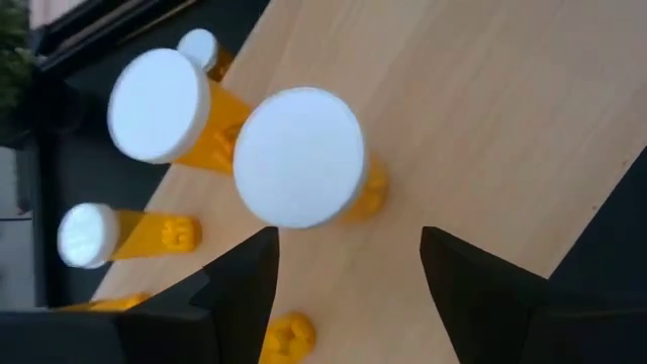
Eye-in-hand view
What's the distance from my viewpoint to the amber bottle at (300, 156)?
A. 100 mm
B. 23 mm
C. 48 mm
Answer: A.
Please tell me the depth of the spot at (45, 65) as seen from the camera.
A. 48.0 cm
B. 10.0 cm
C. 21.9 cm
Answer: A.
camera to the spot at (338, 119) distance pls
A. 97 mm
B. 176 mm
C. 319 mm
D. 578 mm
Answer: A.
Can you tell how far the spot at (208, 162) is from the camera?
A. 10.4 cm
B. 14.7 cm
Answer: B.
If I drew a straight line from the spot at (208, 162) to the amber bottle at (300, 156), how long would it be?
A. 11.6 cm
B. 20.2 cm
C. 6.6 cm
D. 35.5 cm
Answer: C.
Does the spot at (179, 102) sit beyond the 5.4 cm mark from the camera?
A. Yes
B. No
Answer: A.
